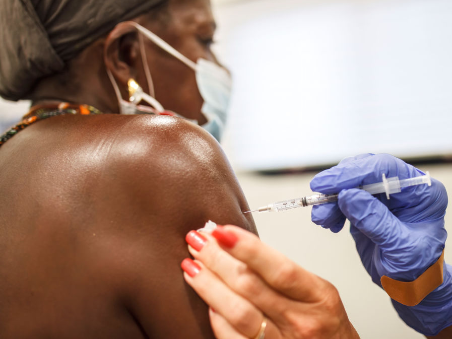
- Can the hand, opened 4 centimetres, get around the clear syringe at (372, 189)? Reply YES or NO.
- YES
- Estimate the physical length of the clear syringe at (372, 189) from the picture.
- 14.0 centimetres
